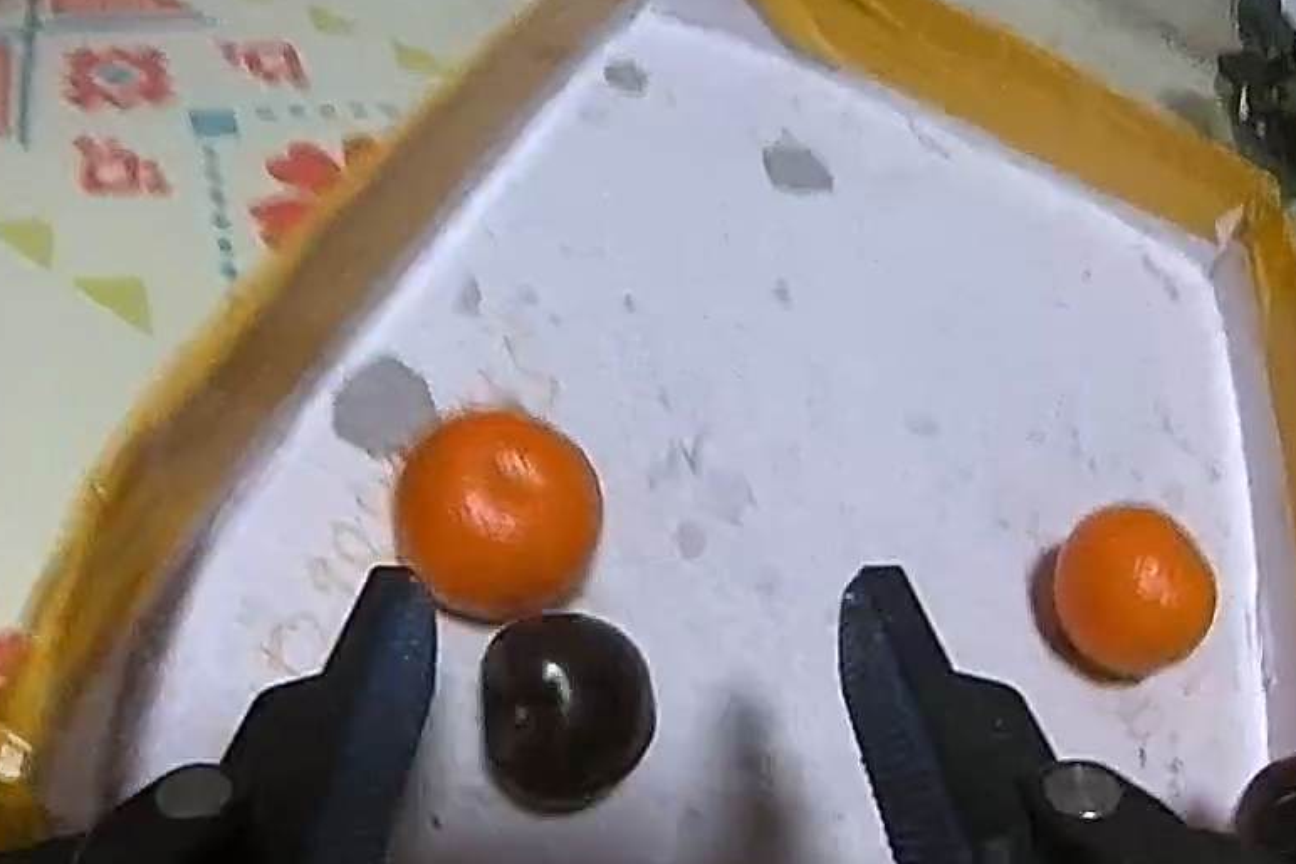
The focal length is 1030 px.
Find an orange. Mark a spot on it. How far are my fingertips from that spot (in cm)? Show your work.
Where the fingertips would meet: pixel (638, 593), depth ≈ 13.1 cm
Orange: pixel (496, 507), depth ≈ 15.5 cm
Ahead = object depth - fingertip depth = 15.5 - 13.1 = 2.4 cm
Right of the fingertips ≈ -2.2 cm
Down from the fingertips ≈ -0.7 cm
Total distance = sqrt(ahead^2 + right^2 + down^2) = sqrt(2.4^2 + (-2.2)^2 + (-0.7)^2) = 3.3 cm
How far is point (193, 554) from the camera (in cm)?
16.0
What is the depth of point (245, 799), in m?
0.076
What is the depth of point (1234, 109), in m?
0.371
